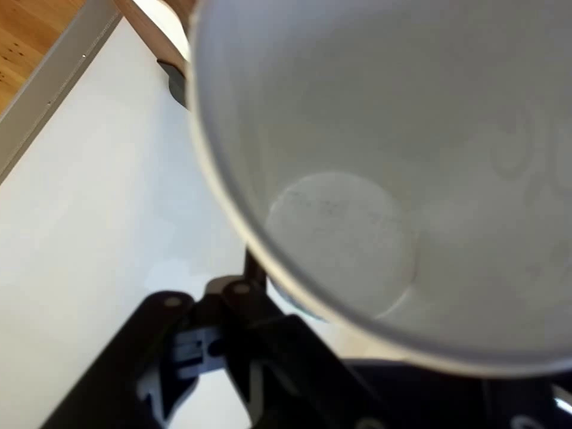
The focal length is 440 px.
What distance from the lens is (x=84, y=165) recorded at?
1.624 metres

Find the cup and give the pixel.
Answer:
[342, 244]

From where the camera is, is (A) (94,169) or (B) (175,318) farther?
(A) (94,169)

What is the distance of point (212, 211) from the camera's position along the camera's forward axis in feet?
5.536

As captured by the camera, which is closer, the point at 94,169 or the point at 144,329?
the point at 144,329

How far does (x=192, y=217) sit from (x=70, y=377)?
725 millimetres

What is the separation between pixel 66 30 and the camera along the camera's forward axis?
5.583 feet

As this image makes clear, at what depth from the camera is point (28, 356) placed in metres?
1.518

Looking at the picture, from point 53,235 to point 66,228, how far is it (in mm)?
51

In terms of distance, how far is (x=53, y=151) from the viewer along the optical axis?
1.614 m

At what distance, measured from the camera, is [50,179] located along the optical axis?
1.598 metres

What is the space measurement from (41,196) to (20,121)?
0.310 meters

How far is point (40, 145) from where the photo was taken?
1.611 meters

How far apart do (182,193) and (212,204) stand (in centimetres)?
12.2

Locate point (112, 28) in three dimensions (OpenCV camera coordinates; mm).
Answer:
(-695, -745, 1714)

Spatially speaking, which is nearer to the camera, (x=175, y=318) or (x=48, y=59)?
(x=175, y=318)

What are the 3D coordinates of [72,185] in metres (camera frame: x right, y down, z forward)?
(-0.806, -0.109, 1.607)

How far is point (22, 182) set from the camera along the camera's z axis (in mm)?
1584
